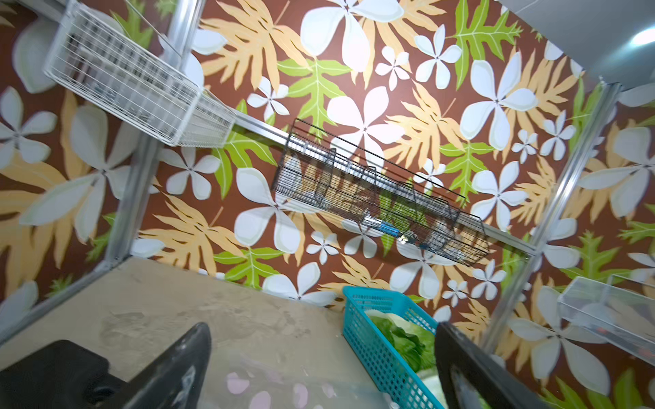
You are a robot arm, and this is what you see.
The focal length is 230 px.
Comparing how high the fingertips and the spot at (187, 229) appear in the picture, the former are lower.
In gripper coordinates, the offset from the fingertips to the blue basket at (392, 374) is 12.7 cm right, 38.6 cm down and 19.1 cm forward.
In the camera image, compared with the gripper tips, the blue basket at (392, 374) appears lower.
